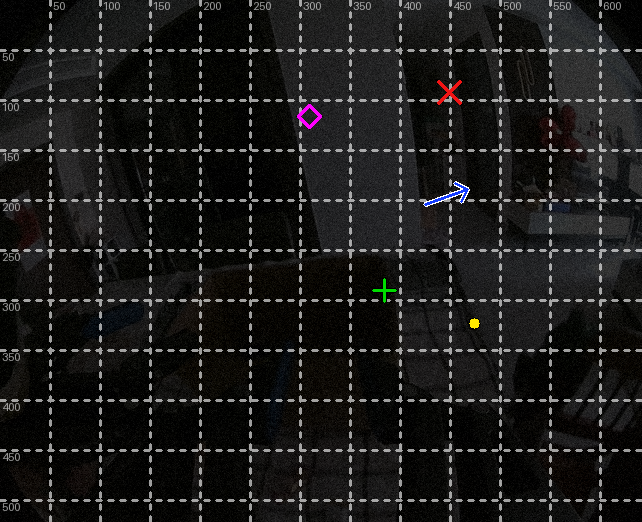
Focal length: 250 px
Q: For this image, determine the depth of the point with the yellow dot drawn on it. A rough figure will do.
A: 0.33 metres
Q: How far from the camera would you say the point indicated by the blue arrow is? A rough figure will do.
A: 2.83 metres
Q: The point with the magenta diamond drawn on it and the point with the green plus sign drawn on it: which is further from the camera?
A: the point with the magenta diamond drawn on it
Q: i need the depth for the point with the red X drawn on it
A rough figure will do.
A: 2.39 metres
